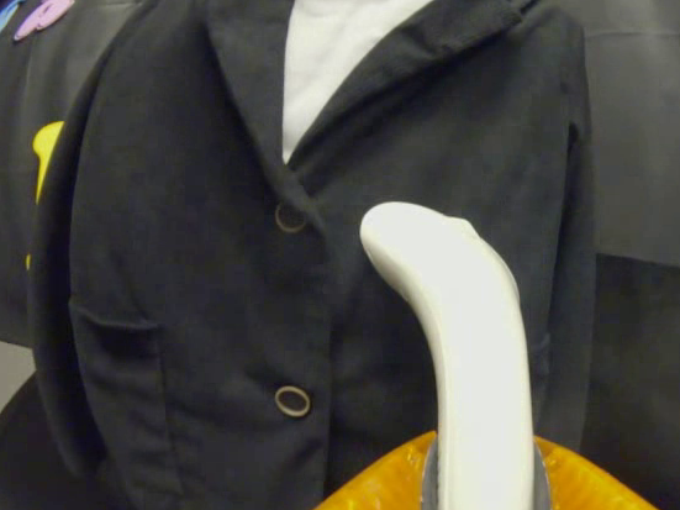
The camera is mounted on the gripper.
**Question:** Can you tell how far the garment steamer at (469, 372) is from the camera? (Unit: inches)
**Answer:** 4.7 inches

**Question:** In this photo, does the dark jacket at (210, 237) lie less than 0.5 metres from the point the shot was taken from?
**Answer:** yes

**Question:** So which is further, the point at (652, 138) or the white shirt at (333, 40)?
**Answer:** the point at (652, 138)

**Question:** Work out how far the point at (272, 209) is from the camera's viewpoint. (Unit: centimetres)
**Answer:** 23.2 centimetres

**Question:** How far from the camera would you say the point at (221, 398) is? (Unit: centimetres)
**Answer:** 22.4 centimetres

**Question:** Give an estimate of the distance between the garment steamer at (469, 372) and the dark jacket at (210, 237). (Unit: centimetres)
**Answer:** 17.6 centimetres

